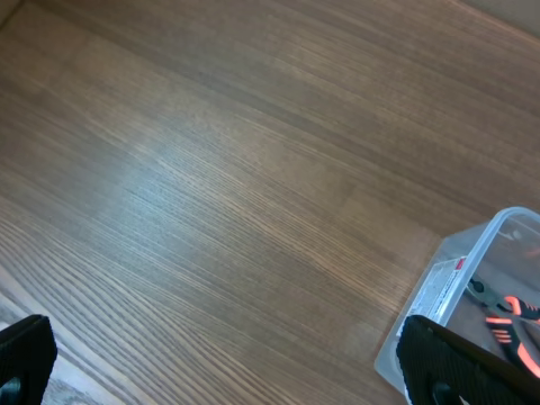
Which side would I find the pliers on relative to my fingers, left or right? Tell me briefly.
Easy: right.
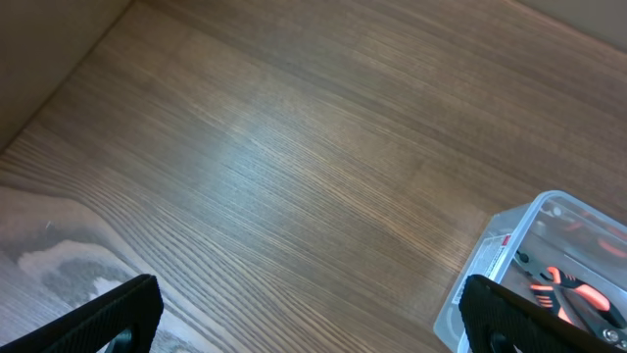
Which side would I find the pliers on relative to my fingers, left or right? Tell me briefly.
Easy: right.
